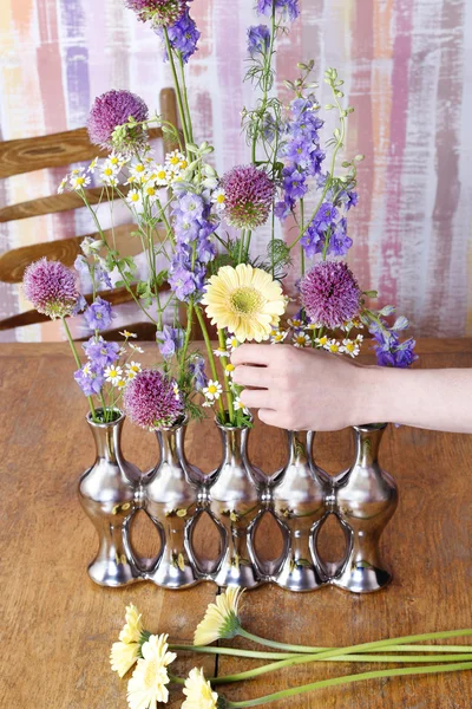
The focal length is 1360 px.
Judging by eye, the row of silver vases is 4.2 feet from the camera.
The purple flower cluster at 300,153 lies at roughly 4.0 feet from the camera.
Judging by eye, the surface at 313,409 is 4.1 feet from the camera.
Taking depth into account, the row of silver vases at 237,512 and the purple flower cluster at 300,153 are 1.1 feet apart.
The picture puts the surface at 162,495 at a depth of 4.3 feet.
